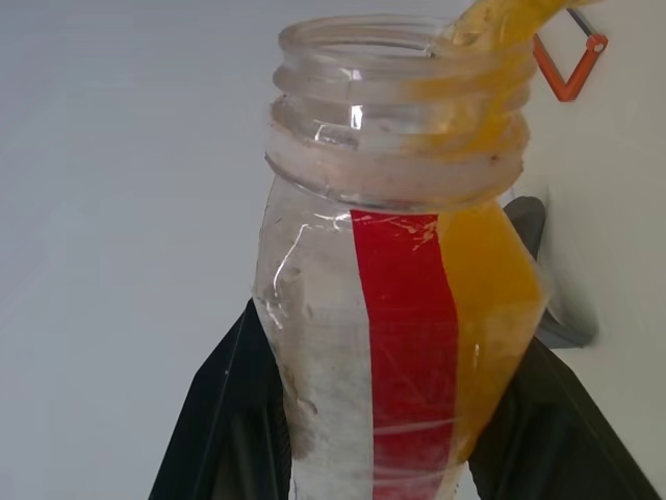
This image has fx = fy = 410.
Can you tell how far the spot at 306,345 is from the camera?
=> 64 mm.
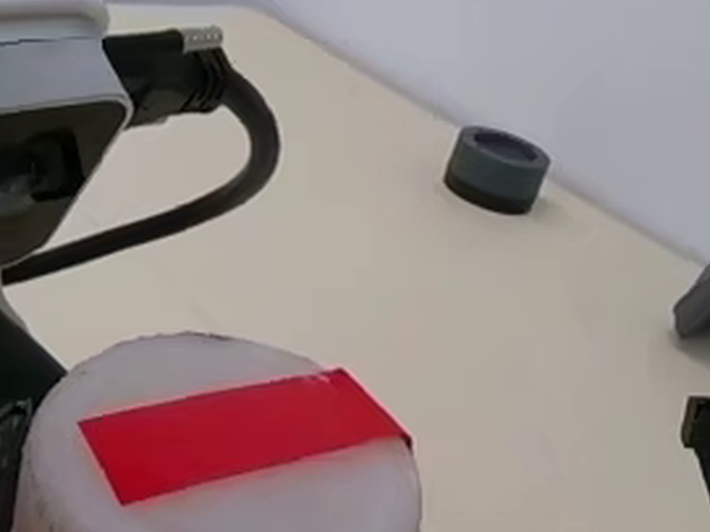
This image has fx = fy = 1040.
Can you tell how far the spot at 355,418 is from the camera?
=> 111 mm.
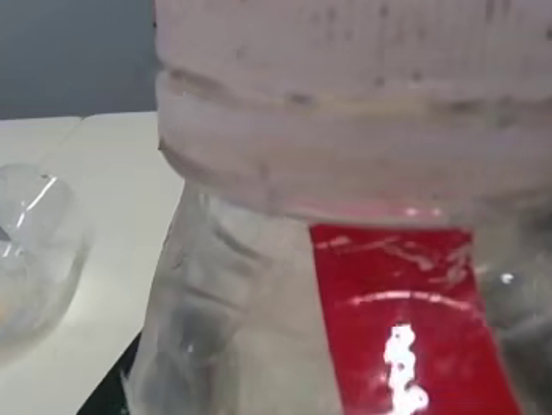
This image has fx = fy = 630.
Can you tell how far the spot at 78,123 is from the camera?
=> 599 mm.
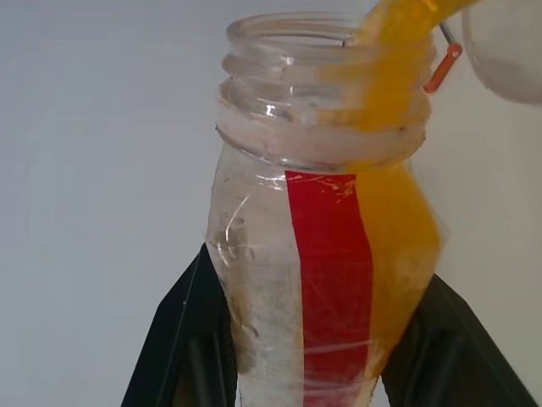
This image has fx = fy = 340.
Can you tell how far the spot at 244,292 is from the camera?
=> 64 mm.
